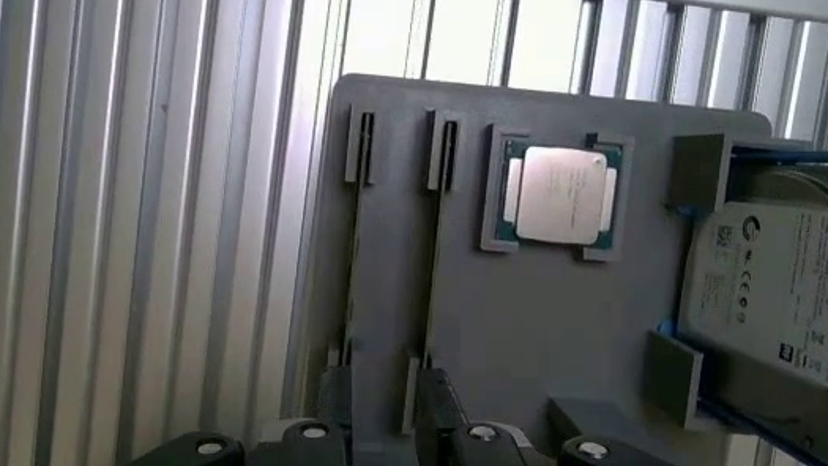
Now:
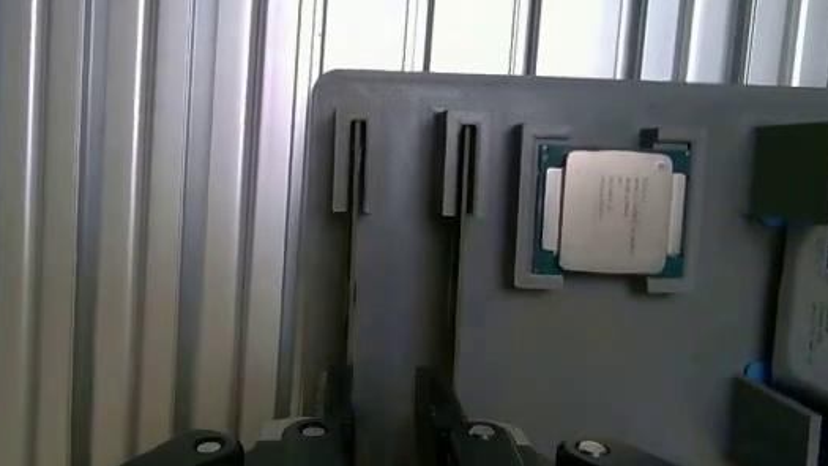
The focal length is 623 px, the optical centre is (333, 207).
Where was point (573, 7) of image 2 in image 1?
[539, 35]
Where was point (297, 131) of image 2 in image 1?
[318, 126]
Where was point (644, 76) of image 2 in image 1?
[592, 92]
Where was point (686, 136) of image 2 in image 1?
[619, 140]
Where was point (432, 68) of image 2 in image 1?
[427, 77]
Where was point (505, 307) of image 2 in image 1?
[472, 264]
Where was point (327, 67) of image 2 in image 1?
[345, 71]
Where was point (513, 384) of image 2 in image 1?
[476, 326]
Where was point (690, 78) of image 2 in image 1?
[628, 96]
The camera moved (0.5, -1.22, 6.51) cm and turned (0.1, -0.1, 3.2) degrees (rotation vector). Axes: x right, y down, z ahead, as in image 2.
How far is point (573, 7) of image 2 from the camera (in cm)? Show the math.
Match in image 1: (539, 35)
Lens distortion: small
Without the rotation = (539, 35) rotated by (-0.1, 0.1, -3.2) degrees = (530, 25)
Shift in x = 530 - 573 = -43 px
Pixels from centre = 530 - 333 = 197 px
Depth = (focal length * move right - pixels from centre * move ahead) / shift = (623 * 0.5 - 197 * 6.51) / (-43) = (311.5 - 1282.47) / (-43) = -970.97 / (-43) = 22.6 cm
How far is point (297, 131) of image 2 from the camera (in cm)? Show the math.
Match in image 1: (318, 126)
Lens distortion: small
Without the rotation = (318, 126) rotated by (-0.1, 0.1, -3.2) degrees = (315, 128)
Shift in x = 315 - 297 = 18 px
Pixels from centre = 315 - 333 = -18 px
Depth = (focal length * move right - pixels from centre * move ahead) / shift = (623 * 0.5 - (-18) * 6.51) / 18 = (311.5 - (-117.18)) / 18 = 428.68 / 18 = 23.8 cm
